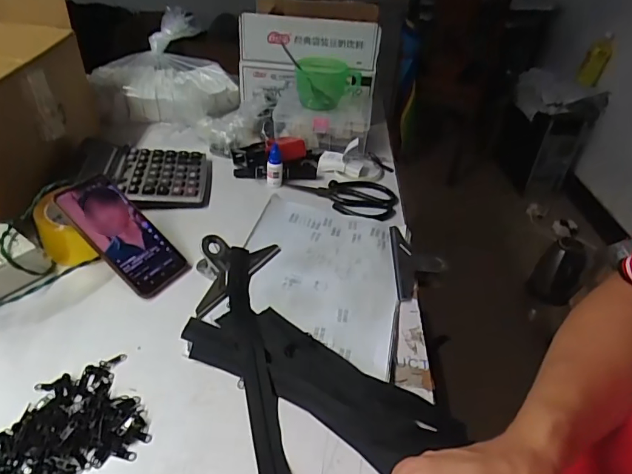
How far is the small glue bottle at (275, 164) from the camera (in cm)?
72.6
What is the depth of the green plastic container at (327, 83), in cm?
85.6
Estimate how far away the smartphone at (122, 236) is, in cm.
55.0
